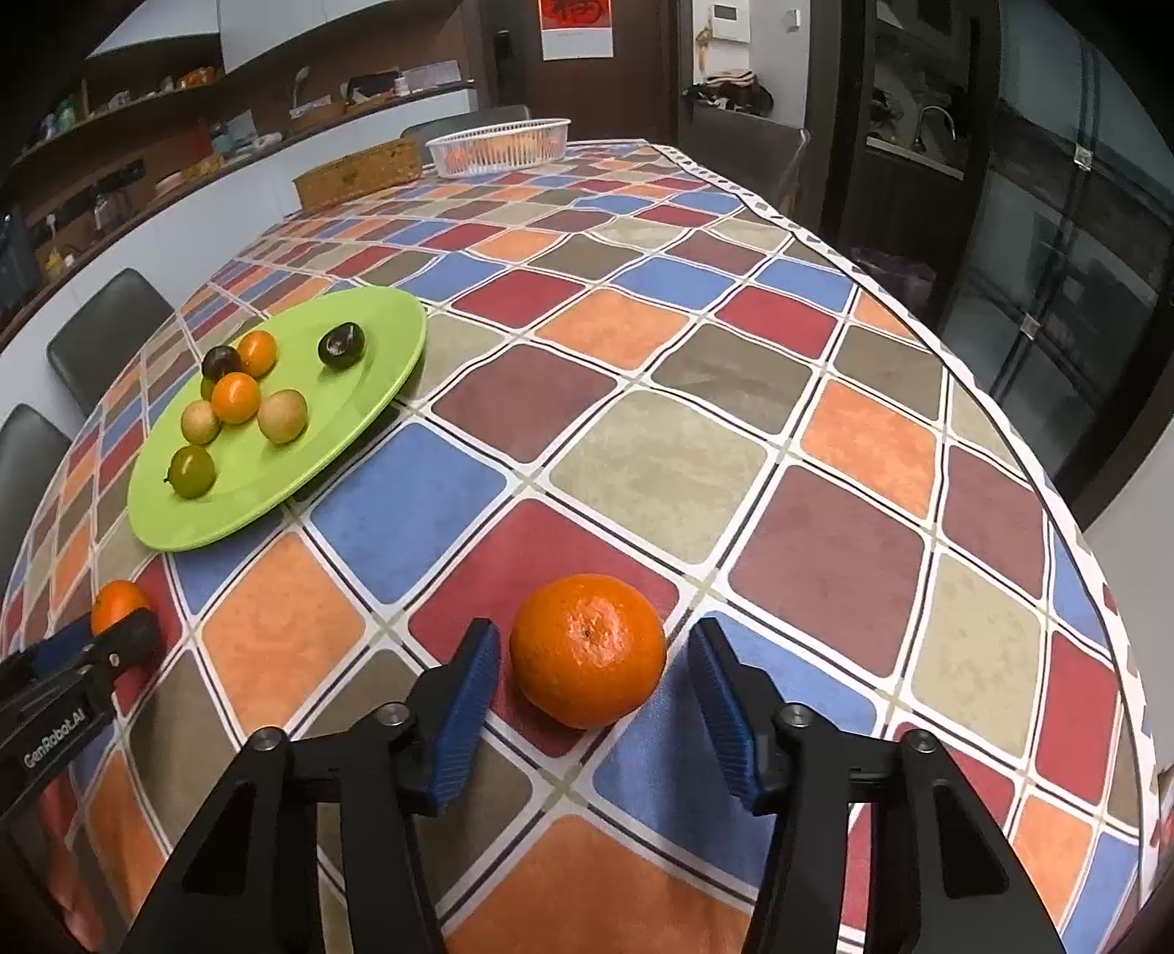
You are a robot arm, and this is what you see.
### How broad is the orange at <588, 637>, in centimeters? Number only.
3.8

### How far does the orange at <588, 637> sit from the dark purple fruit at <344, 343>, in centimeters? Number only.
21.5

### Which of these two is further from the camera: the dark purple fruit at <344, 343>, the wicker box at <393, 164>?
wicker box

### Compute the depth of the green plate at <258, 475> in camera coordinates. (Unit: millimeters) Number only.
180

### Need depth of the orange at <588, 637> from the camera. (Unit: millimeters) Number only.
102

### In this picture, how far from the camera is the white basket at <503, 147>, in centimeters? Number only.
53.8

